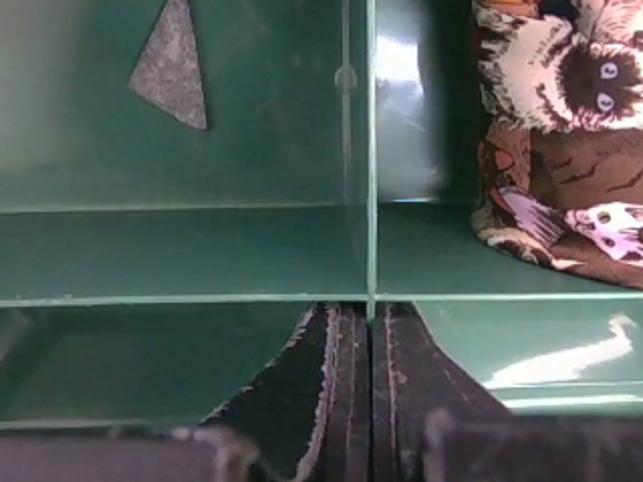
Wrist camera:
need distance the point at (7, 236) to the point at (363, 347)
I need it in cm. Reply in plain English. The distance is about 8.7 centimetres.
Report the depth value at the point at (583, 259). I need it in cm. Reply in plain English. Looks like 12.8 centimetres.
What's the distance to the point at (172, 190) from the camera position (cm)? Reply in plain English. The camera is 17.9 centimetres from the point at (172, 190).
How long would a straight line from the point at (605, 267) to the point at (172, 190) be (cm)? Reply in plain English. It comes to 9.7 centimetres.
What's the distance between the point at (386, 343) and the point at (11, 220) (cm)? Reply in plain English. 9.9 centimetres or so.
